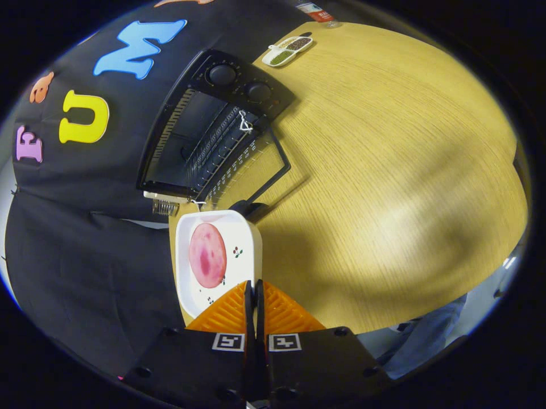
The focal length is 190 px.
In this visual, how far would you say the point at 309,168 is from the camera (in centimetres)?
24.3

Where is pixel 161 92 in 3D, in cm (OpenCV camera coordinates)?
(-40.3, -49.1, 47.9)

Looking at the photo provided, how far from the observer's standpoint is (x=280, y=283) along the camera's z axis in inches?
9.81

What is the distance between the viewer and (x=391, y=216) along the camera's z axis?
0.532 ft

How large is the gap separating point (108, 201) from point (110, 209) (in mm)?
98

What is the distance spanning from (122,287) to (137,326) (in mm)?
219

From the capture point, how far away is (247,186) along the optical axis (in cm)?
32.6

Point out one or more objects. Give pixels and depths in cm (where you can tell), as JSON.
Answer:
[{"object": "white tray", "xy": [243, 227]}, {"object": "toaster oven", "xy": [209, 136]}, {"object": "container", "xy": [314, 11]}, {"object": "wooden table", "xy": [391, 170], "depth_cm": 16.6}]

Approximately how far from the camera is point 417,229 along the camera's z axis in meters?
0.14

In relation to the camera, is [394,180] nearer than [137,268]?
Yes

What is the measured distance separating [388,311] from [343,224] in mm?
130

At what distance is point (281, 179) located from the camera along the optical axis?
0.28 m

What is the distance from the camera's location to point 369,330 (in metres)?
0.15

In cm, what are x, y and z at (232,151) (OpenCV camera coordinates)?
(-7.1, -10.9, 31.6)

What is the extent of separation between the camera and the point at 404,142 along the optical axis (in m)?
0.15

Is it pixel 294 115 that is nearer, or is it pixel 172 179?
pixel 294 115
